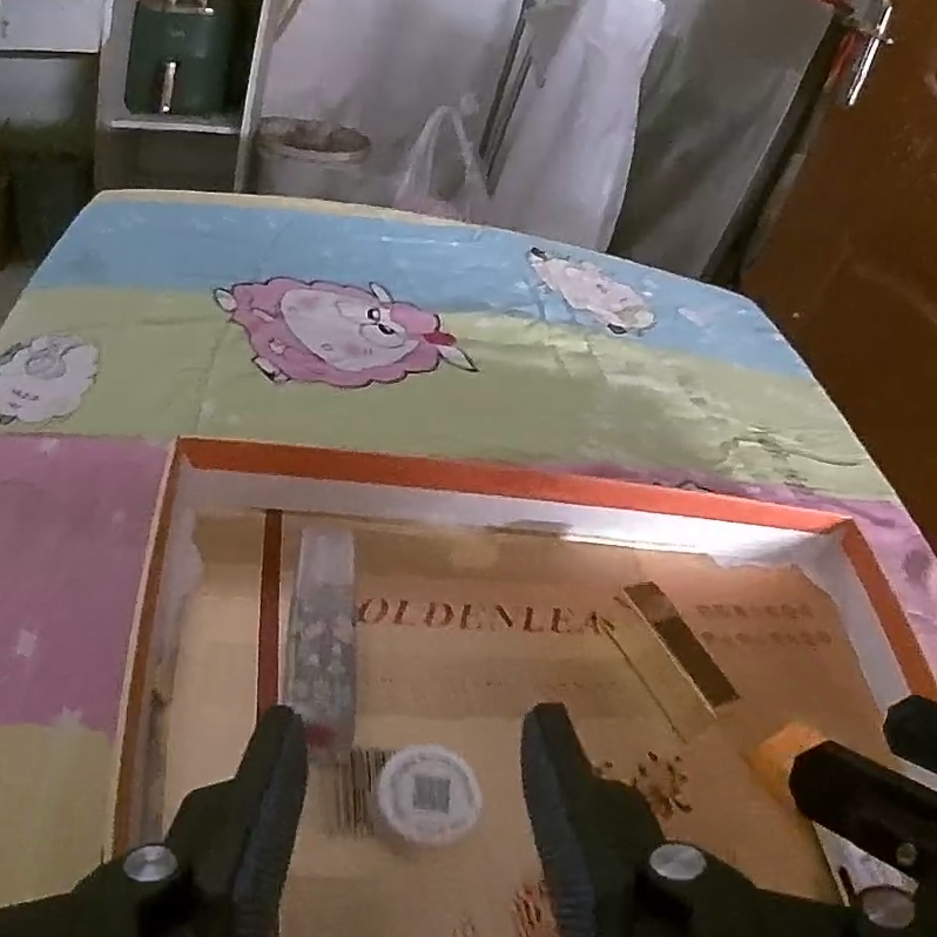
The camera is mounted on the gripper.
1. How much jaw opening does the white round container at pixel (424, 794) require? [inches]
About 1.2 in.
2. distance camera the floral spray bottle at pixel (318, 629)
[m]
The depth is 0.203 m.
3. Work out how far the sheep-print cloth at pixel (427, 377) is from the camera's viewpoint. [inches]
Its depth is about 13.7 in.
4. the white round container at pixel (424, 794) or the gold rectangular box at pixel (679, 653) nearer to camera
The white round container, by the look of it.
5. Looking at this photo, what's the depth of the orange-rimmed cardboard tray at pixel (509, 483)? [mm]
Roughly 263 mm from the viewpoint.
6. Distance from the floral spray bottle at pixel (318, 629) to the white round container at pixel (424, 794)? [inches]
Roughly 2.2 in.
